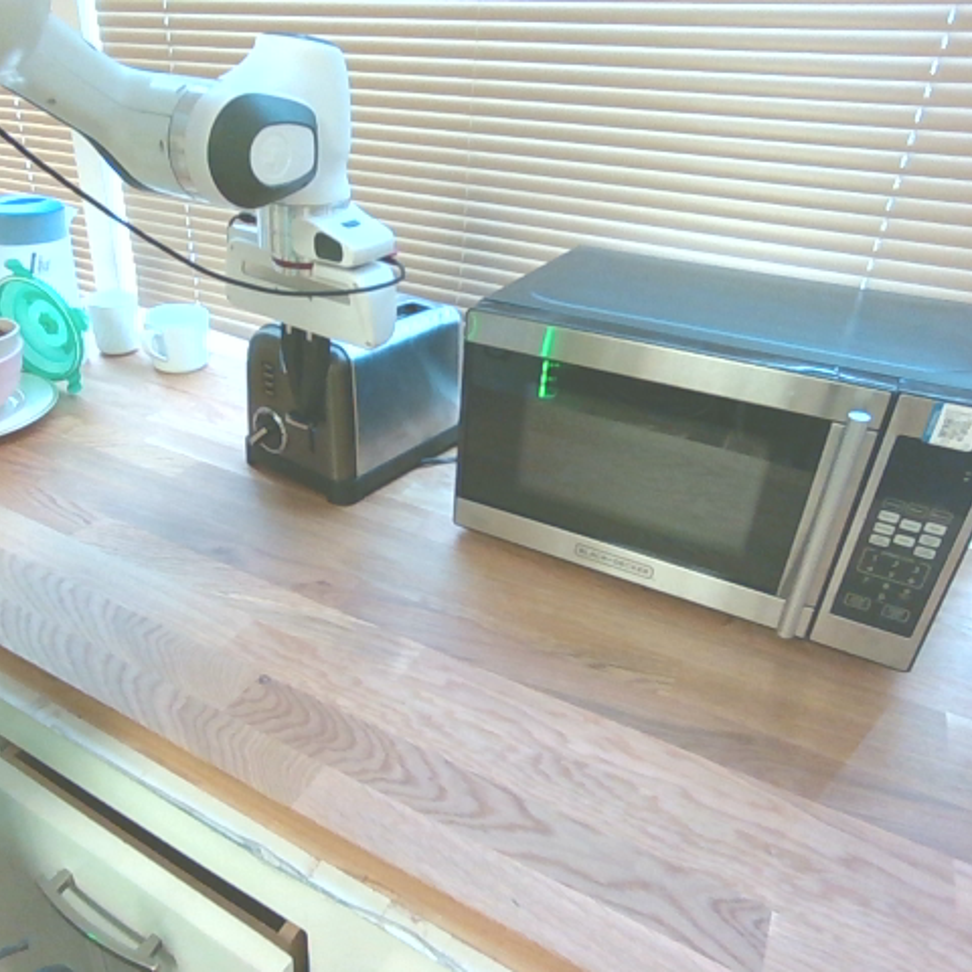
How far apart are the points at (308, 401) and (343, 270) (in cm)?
16.6
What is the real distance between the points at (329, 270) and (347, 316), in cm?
4.6
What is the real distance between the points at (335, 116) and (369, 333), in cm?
18.1
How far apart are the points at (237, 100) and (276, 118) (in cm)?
3.0
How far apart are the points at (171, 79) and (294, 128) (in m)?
0.109
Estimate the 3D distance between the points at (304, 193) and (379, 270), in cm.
9.1
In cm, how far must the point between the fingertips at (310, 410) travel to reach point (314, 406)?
1.5
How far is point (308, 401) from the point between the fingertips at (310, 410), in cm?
2.0
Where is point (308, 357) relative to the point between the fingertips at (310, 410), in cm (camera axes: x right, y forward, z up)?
0.2, -4.6, 4.8
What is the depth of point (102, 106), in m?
0.632
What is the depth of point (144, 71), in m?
0.651
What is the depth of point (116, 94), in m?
0.639
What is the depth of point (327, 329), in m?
0.762
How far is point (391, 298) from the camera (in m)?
0.729
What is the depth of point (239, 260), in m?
0.800
